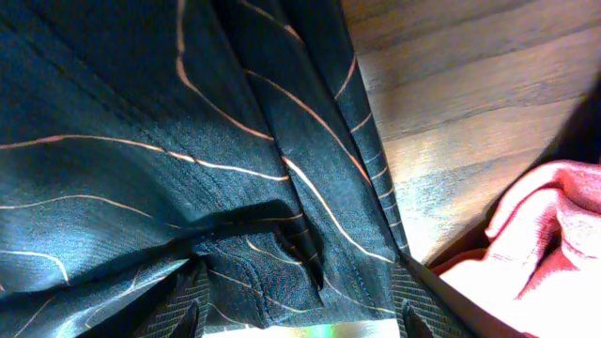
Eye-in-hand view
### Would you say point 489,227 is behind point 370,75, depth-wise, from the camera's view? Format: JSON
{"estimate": true}

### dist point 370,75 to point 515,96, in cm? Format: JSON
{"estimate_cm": 3.3}

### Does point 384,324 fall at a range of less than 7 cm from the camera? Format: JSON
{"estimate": false}

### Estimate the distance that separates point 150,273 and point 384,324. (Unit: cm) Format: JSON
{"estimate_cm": 13.0}

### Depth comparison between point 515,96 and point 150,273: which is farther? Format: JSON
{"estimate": "point 150,273"}

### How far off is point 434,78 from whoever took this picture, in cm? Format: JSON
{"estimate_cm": 6.1}

